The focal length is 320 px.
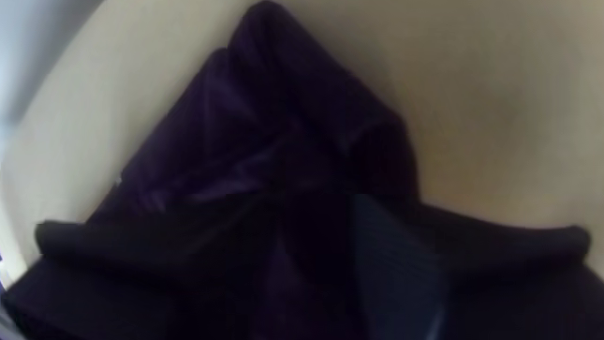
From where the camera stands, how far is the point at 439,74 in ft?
0.359

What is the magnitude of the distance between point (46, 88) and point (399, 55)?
276 mm

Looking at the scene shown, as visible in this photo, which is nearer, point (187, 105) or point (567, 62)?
point (567, 62)

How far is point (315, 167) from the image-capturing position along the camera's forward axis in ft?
0.381

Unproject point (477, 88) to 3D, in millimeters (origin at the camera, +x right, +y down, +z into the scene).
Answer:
(66, -28, 106)

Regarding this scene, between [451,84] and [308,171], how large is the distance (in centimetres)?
6.3

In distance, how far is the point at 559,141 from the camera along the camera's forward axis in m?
0.099

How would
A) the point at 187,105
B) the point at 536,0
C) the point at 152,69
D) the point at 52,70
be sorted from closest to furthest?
the point at 536,0, the point at 187,105, the point at 152,69, the point at 52,70

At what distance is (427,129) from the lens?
117mm

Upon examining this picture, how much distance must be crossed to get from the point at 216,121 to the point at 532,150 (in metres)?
0.129

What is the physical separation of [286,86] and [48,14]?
0.238 m

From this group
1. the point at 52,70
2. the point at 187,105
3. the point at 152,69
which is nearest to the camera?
the point at 187,105

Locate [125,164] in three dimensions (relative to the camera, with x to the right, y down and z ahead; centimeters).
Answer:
(-11.1, 0.1, 18.2)

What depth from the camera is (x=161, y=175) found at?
5.78 inches

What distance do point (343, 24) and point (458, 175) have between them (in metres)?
0.076

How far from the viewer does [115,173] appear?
0.622 feet

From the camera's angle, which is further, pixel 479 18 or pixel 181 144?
pixel 181 144

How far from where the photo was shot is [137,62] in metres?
0.158

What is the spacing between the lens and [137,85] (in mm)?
162

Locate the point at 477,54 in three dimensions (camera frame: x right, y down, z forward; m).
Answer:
(0.066, -0.041, 0.102)

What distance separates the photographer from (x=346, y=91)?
4.37 inches

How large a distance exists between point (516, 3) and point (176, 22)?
0.157 metres

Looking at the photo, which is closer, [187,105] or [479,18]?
[479,18]
